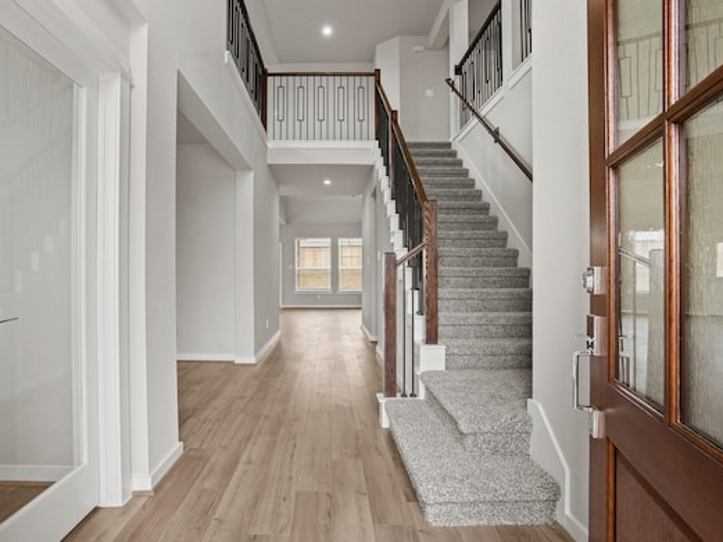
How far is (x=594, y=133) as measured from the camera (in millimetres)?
1212

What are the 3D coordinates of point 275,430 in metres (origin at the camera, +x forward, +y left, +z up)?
(3.39, 0.61, -1.13)

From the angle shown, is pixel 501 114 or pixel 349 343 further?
pixel 349 343

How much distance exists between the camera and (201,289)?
230 inches

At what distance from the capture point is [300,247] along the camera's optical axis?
1436 cm

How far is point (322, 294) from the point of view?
1443cm

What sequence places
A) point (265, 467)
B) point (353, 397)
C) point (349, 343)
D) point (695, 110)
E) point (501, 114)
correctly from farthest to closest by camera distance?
point (349, 343) → point (501, 114) → point (353, 397) → point (265, 467) → point (695, 110)

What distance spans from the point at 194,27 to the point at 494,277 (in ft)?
9.90

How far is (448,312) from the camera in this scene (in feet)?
12.6

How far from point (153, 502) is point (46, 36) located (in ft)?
6.74

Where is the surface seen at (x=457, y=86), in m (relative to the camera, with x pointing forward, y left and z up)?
(7.16, -1.37, 2.66)

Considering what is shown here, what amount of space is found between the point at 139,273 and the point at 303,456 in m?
1.45

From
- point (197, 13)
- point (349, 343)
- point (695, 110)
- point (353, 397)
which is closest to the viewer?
point (695, 110)

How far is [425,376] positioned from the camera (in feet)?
10.9

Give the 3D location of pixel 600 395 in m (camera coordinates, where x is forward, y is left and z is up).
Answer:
(1.18, -0.56, -0.29)

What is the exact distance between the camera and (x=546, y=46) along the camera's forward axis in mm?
2329

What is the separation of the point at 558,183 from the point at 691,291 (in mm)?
1474

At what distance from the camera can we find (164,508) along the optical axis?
7.30 ft

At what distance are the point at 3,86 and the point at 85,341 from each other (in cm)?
106

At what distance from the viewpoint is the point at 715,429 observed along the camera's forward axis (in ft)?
2.51

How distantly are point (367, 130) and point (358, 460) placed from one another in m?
6.25

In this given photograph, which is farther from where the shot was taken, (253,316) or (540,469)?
(253,316)
